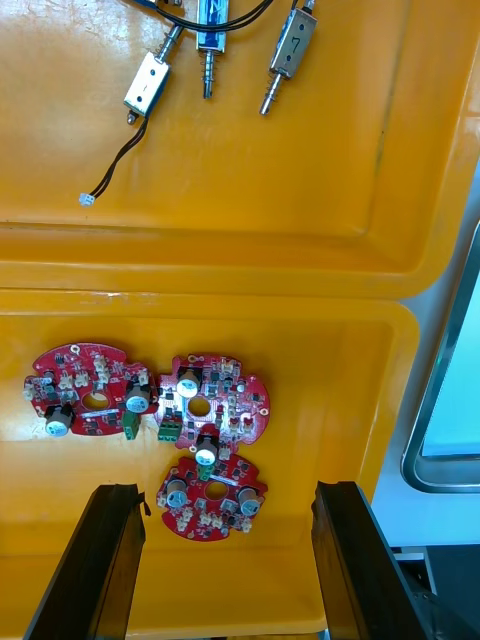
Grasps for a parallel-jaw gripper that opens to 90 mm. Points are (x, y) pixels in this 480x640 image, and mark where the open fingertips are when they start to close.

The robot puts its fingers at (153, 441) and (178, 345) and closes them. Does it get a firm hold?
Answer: Yes

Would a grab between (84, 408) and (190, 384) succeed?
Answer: No

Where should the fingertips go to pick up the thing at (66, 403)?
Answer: [[138, 439], [155, 352]]

